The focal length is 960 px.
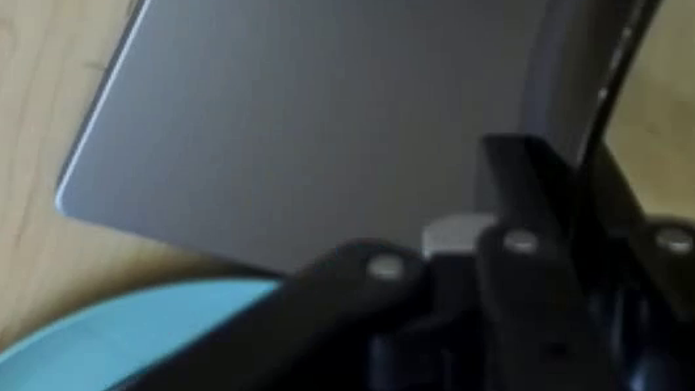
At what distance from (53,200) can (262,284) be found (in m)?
0.093

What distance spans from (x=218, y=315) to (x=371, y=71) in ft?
0.420

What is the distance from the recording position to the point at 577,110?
0.147m

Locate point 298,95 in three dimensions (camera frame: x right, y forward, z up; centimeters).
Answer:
(-1.9, 36.2, 3.8)

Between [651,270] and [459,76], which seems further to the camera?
[459,76]

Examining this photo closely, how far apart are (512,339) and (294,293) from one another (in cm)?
2.8

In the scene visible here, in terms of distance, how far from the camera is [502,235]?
13.0 cm

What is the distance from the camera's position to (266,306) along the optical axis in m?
0.115

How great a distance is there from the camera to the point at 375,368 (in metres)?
0.122

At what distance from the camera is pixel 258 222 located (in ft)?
1.278

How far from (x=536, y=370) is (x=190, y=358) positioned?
36 mm

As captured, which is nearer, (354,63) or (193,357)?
(193,357)

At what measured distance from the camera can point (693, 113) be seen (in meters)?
0.207

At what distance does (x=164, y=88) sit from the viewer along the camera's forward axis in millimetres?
348

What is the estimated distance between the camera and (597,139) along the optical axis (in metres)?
0.146

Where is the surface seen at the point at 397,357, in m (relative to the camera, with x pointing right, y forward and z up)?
(0.006, 0.122, -0.020)

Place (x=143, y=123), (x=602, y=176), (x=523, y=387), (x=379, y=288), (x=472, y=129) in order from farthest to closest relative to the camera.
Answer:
(x=472, y=129) > (x=143, y=123) > (x=602, y=176) > (x=379, y=288) > (x=523, y=387)

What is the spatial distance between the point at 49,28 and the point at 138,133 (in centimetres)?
4.9

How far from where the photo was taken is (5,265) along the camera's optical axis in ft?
1.254

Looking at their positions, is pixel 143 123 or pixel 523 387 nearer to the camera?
pixel 523 387

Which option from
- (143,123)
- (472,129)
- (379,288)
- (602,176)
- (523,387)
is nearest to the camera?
(523,387)

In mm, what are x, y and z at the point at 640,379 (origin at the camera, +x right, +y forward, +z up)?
(39, 129, -24)
